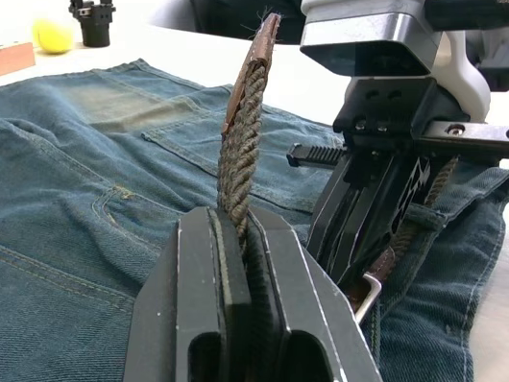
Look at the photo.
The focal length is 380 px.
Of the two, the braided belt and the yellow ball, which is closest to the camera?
the braided belt
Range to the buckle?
17.6 cm
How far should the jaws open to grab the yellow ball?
6.3 cm
